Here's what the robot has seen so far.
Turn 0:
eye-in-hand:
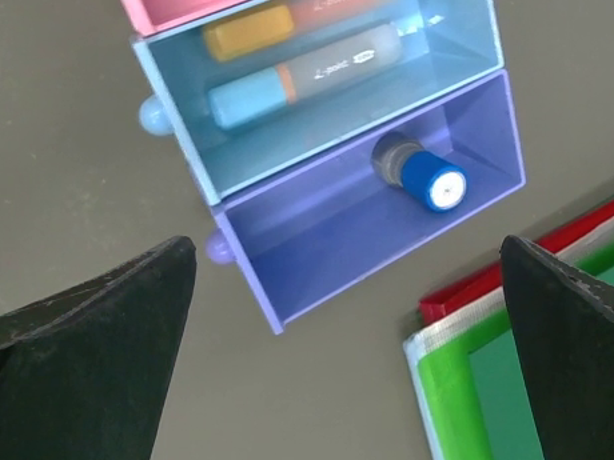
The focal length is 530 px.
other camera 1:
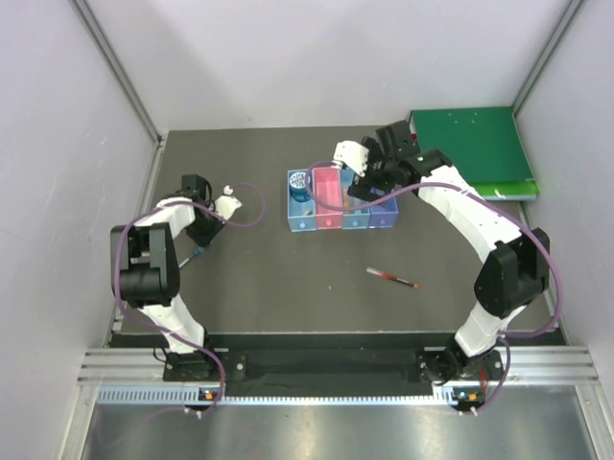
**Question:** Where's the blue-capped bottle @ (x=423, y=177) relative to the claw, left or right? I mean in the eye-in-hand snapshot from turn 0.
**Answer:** right

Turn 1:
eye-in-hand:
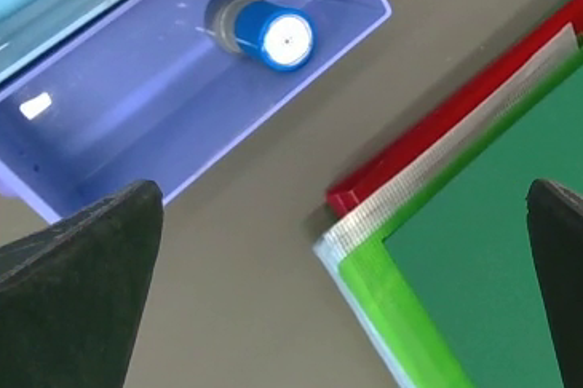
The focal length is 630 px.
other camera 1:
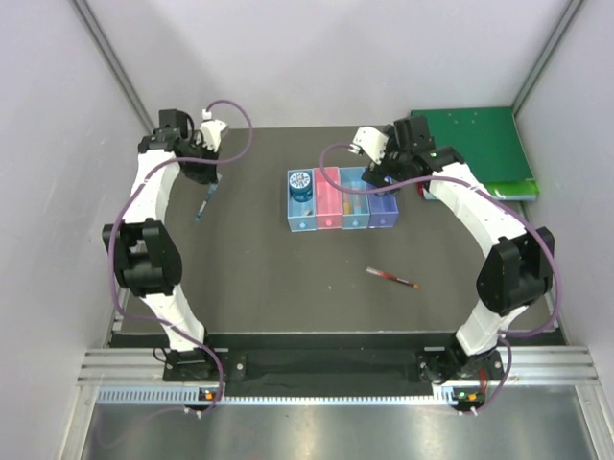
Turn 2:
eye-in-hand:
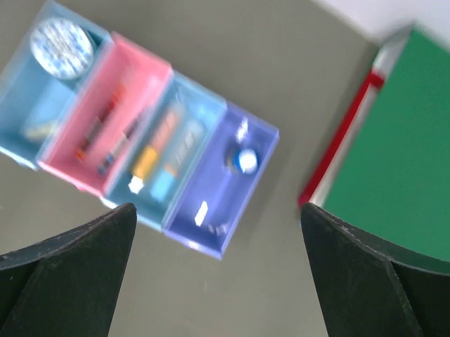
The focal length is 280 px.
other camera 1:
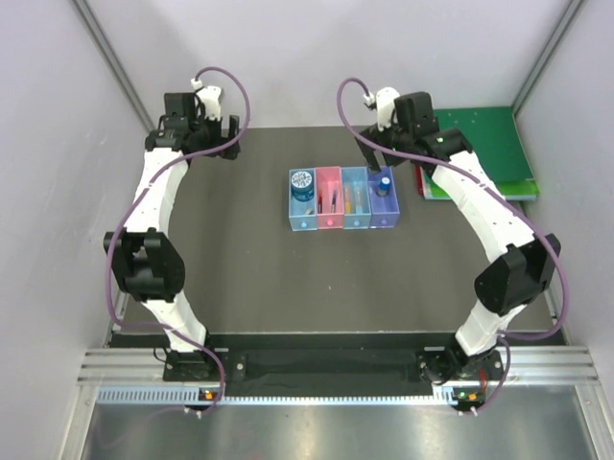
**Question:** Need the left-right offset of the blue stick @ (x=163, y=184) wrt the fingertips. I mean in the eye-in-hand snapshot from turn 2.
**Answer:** left: 3.1 inches

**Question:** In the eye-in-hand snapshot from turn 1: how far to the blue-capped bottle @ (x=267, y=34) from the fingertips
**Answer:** 5.3 inches

